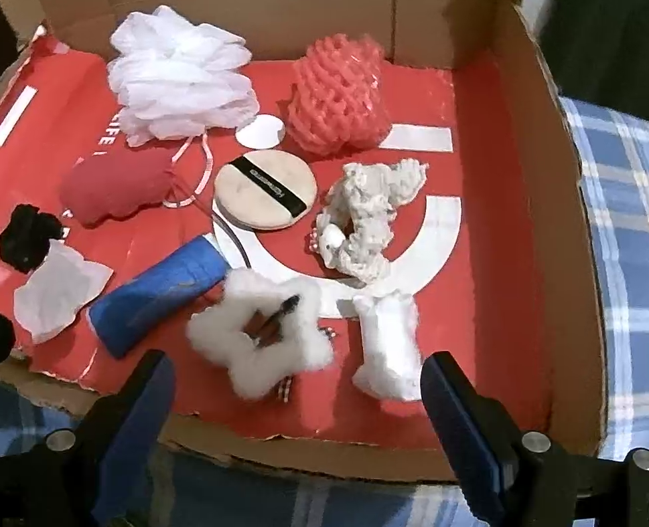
### In this picture, how far from the camera is the spot at (351,342)?
a: 39 cm b: 19 cm
b

### What is the depth value of the spot at (276,225)?
a: 21 cm b: 13 cm
a

### How far is the spot at (13,172) from me, looking through this camera?
a: 112 cm b: 39 cm c: 66 cm d: 23 cm
d

### How far away does the spot at (138,307) sit from the point where this was shot?
a: 39 cm b: 18 cm
b

### How far into the scene is the spot at (56,414), counting from the camera?
a: 26 cm b: 16 cm
b

### how far away is the spot at (157,233) from the camera in this shot
a: 11 cm b: 45 cm c: 22 cm
c

